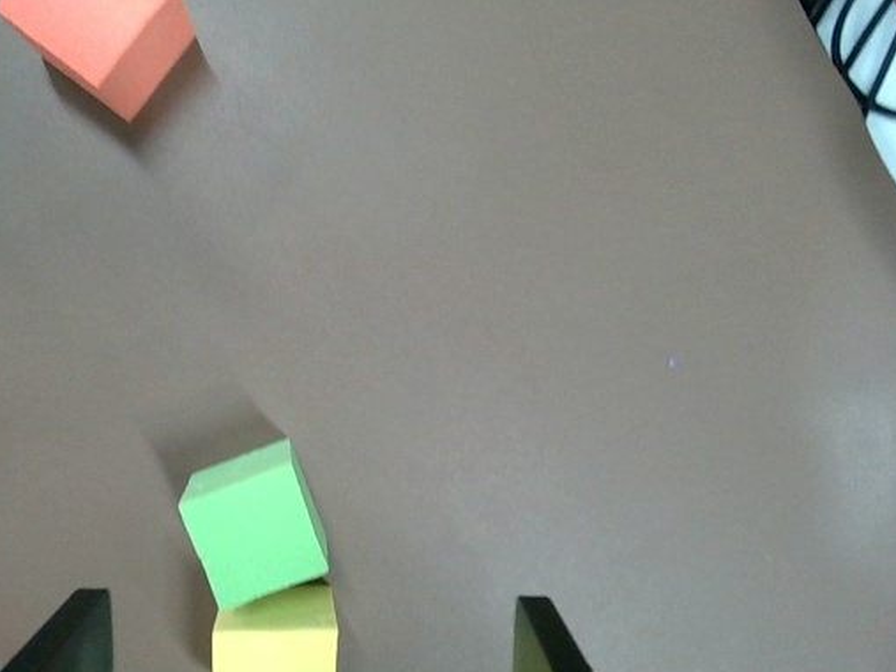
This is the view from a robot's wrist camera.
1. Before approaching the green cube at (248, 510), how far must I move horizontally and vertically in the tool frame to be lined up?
4.4cm to the left / 2.2cm down
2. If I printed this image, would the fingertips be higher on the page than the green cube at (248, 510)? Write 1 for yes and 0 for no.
0
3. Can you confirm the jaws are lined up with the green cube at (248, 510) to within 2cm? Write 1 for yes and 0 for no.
0
